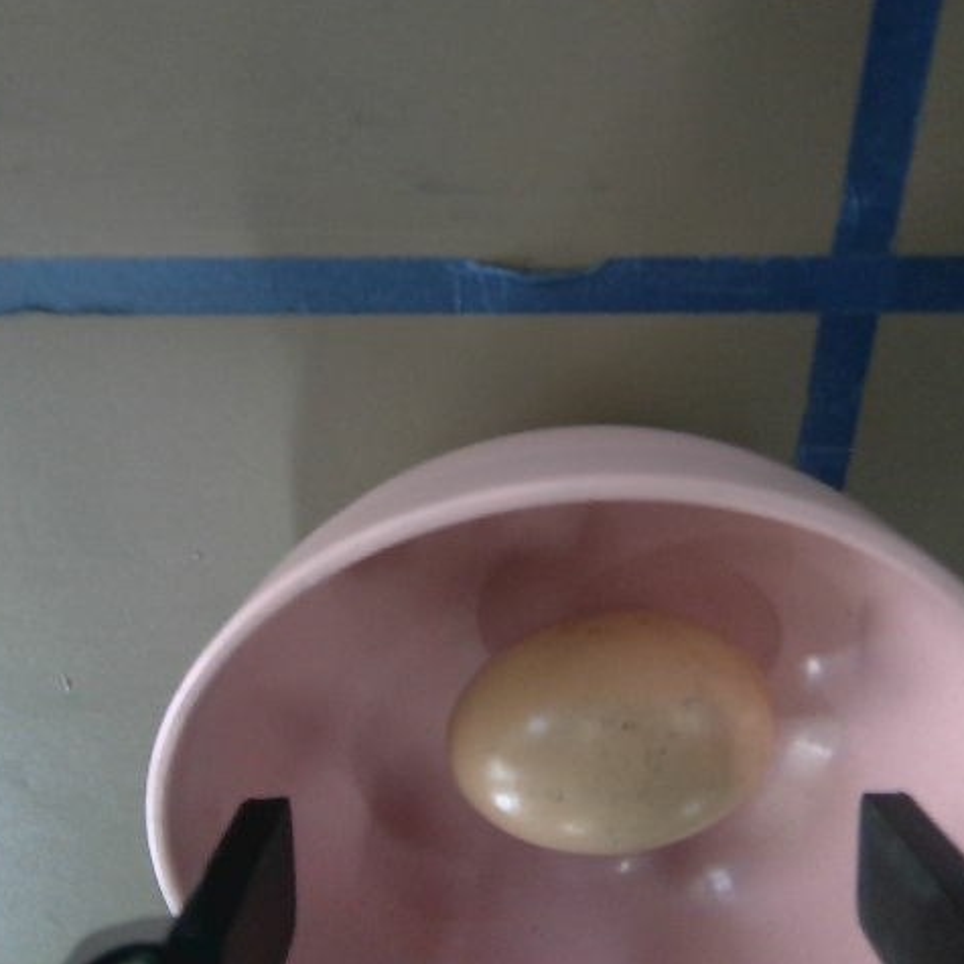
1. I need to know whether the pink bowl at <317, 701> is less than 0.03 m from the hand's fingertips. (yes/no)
no
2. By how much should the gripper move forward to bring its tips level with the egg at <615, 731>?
0.6 cm
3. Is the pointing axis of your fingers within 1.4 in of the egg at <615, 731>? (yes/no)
yes
